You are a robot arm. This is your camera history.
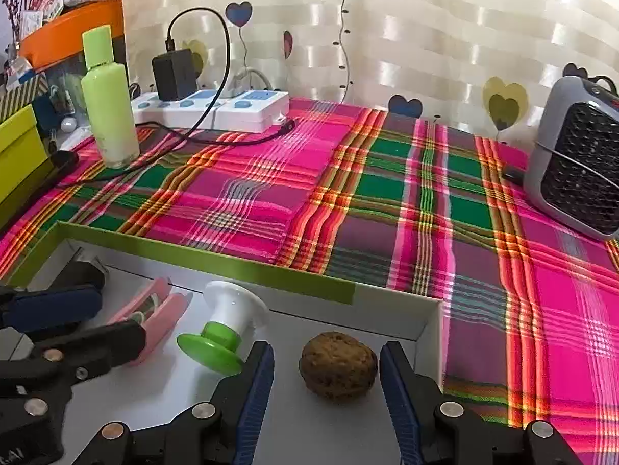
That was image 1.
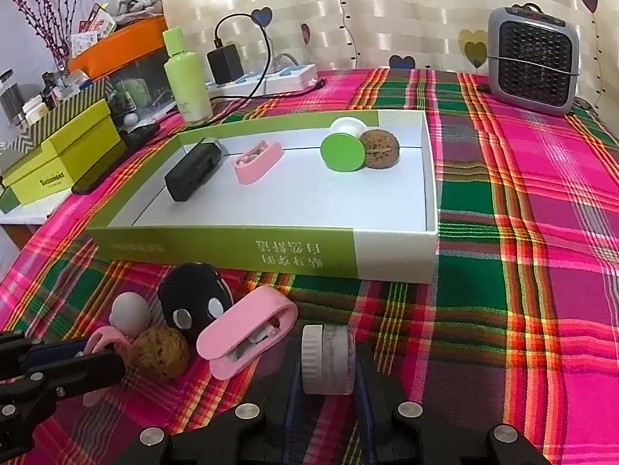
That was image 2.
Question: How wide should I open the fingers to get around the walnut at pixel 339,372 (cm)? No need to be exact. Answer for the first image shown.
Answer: My estimate is 3 centimetres.

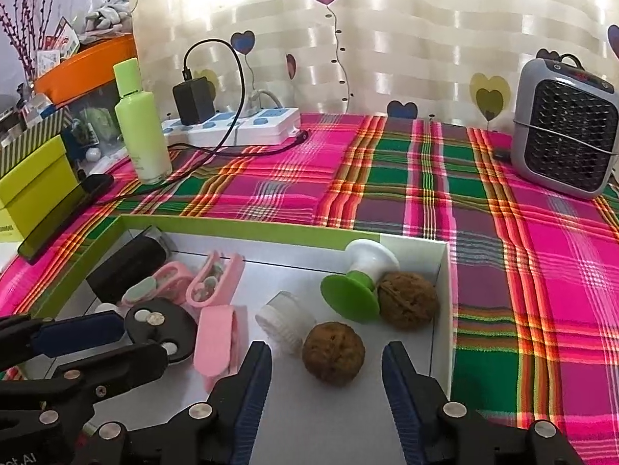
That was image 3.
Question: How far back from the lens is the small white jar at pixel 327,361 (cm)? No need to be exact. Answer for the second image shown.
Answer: That's 11 centimetres.

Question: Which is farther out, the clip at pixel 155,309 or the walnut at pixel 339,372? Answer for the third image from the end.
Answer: The clip is the more distant one.

